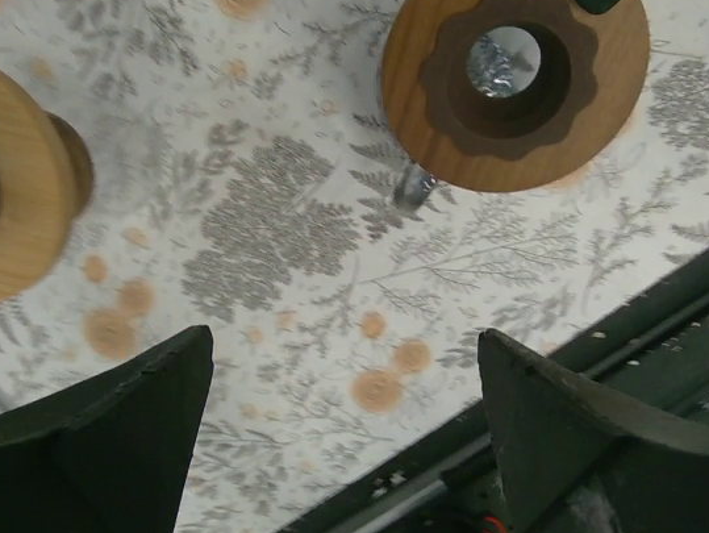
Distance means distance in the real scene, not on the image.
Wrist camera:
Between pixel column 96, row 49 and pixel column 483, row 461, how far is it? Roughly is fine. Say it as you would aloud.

Four hundred twenty-five millimetres

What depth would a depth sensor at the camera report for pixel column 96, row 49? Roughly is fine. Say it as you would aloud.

Three hundred forty-nine millimetres

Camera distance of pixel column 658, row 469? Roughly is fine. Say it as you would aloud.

Sixty-two millimetres

